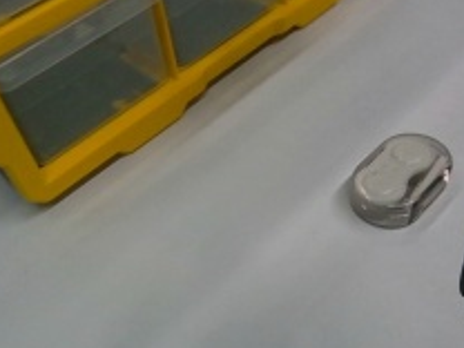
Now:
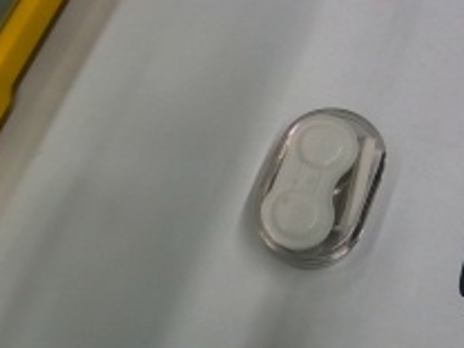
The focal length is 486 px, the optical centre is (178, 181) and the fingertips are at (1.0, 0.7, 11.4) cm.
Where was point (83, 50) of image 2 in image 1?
[261, 78]
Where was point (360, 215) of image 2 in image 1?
[419, 196]
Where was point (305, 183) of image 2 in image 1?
[390, 170]
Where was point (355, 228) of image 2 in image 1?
[414, 204]
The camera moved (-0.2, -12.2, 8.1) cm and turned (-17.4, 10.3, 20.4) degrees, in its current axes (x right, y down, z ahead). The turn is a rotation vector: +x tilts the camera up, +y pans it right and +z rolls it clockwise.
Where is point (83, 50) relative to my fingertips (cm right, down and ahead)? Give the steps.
In image 1: (261, 78)
Lens distortion: small
Without the rotation = (261, 78) rotated by (17.4, -10.3, -20.4) degrees = (105, -98)
Disparity in y = -98 - 50 = -148 px
Pixels from centre = -98 - 181 = -279 px
Depth = (focal length * move down - pixels from centre * move ahead) / disparity = (486 * (-12.2) - (-279) * 8.1) / (-148) = (-5929.2 - (-2259.9)) / (-148) = -3669.3 / (-148) = 24.8 cm
Right of the camera = (x - centre x) * depth / focal length = (83 - 178) * 24.8 / 486 = -4.8 cm
Down from the camera = (y - centre y) * depth / focal length = (50 - 181) * 24.8 / 486 = -6.7 cm
From the fingertips = (right, down, depth) - fingertips = (-4.8, -6.7, 24.8) - (1.0, 0.7, 11.4) = (-5.8, -7.4, 13.4) cm
Between the fingers? no
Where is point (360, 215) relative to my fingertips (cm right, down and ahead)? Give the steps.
In image 1: (419, 196)
Lens distortion: small
Without the rotation = (419, 196) rotated by (17.4, -10.3, -20.4) degrees = (295, -19)
Disparity in y = -19 - 215 = -234 px
Pixels from centre = -19 - 181 = -200 px
Depth = (focal length * move down - pixels from centre * move ahead) / disparity = (486 * (-12.2) - (-200) * 8.1) / (-234) = (-5929.2 - (-1620)) / (-234) = -4309.2 / (-234) = 18.4 cm
Right of the camera = (x - centre x) * depth / focal length = (360 - 178) * 18.4 / 486 = 6.9 cm
Down from the camera = (y - centre y) * depth / focal length = (215 - 181) * 18.4 / 486 = 1.3 cm
From the fingertips = (right, down, depth) - fingertips = (6.9, 1.3, 18.4) - (1.0, 0.7, 11.4) = (5.9, 0.6, 7.0) cm
Between the fingers? no
